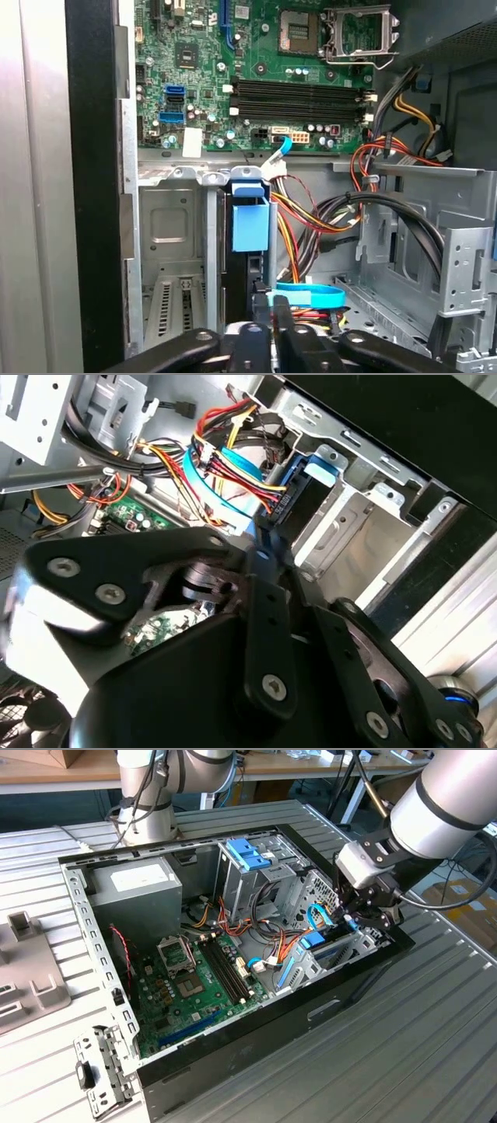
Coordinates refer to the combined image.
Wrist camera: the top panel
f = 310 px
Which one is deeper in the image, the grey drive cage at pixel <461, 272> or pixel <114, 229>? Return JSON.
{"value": "grey drive cage at pixel <461, 272>"}
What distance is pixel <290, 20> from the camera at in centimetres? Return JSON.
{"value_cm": 30.1}
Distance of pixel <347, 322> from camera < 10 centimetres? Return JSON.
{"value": false}
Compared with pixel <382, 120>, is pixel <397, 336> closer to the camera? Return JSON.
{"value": true}
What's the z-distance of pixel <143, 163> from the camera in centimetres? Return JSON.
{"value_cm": 29.5}
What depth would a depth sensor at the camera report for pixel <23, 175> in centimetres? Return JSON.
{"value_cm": 28.4}
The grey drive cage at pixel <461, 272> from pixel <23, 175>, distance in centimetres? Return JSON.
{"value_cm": 36.8}
